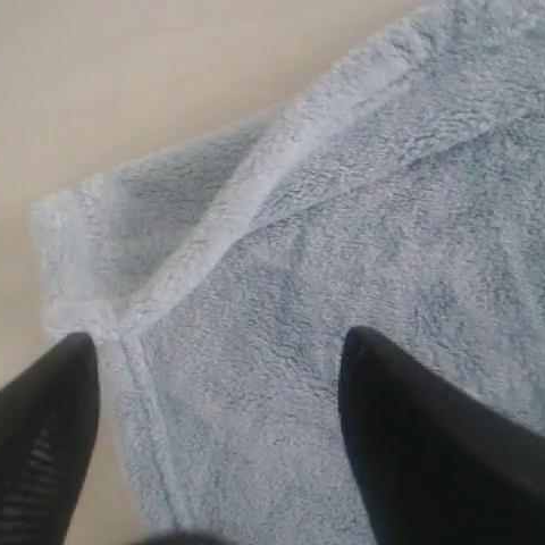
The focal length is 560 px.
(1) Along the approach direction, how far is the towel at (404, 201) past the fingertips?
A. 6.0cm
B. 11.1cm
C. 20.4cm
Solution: B.
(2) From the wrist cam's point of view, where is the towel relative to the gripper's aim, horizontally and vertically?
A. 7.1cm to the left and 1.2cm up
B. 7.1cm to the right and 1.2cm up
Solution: B.
